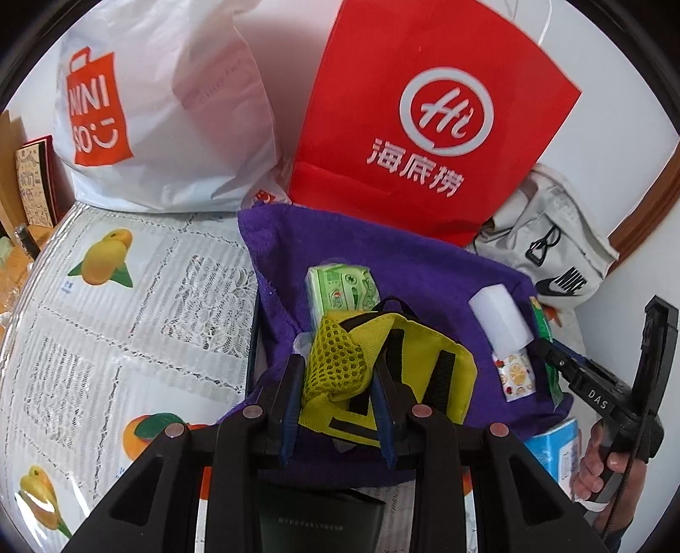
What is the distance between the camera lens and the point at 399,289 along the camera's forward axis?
0.247 m

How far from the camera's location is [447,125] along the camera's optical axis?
0.572 ft

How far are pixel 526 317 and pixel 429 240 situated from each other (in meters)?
0.163

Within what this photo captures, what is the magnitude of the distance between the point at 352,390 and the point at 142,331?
0.528 feet

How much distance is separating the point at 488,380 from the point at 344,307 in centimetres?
17.5

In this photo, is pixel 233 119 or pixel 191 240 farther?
pixel 191 240

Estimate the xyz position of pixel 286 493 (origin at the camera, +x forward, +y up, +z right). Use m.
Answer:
(0.091, -0.088, -0.022)

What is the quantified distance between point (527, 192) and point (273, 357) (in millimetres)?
341

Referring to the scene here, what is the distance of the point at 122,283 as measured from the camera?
0.545ft

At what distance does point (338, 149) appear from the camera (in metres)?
0.214

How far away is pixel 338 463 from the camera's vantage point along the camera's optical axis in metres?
0.140

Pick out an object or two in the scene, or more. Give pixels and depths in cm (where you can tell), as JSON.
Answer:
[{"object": "small fruit-print sachet", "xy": [516, 374], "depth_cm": 23.2}, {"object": "white sponge block", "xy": [499, 321], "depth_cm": 23.9}, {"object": "white MINISO plastic bag", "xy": [161, 106], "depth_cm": 10.0}, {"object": "green tissue pack", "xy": [340, 289], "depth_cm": 19.0}, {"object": "blue-white pack", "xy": [556, 450]}, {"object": "red paper bag", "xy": [425, 127], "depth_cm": 18.1}]

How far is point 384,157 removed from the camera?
214 millimetres

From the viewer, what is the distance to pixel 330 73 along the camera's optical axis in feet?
0.501

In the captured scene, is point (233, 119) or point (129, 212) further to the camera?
point (129, 212)

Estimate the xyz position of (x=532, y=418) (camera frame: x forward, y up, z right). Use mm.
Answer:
(203, -135, 216)

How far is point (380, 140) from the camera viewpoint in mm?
200

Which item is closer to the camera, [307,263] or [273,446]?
[273,446]
